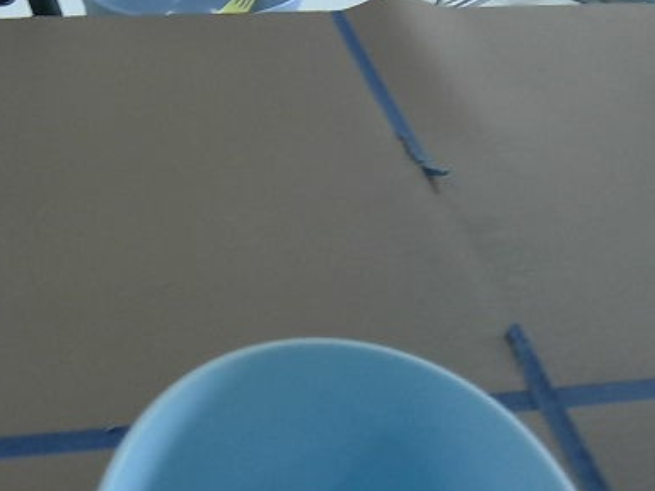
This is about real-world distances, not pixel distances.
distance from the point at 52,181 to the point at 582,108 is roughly 12.9 inches
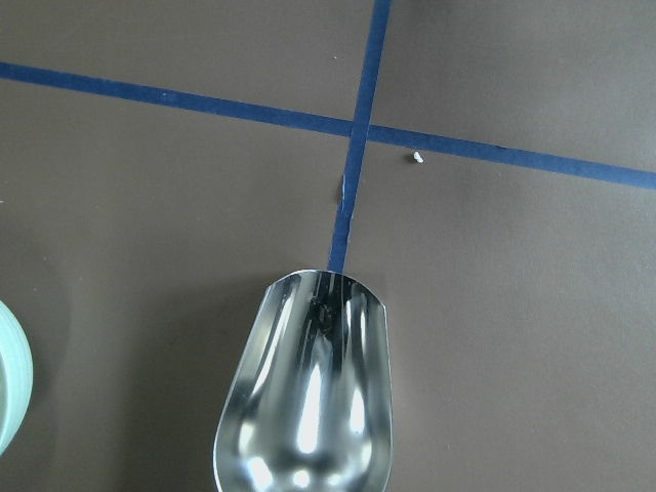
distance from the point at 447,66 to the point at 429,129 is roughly 1.6 inches
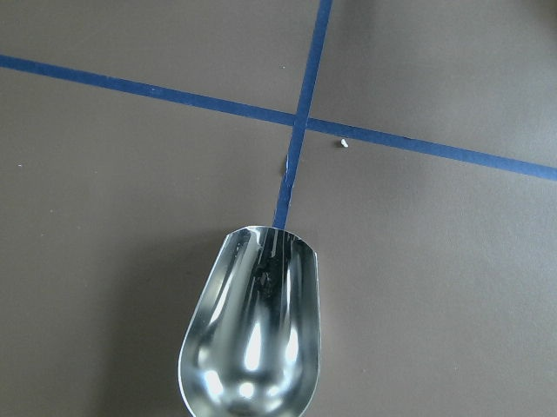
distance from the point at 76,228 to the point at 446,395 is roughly 12.8 inches
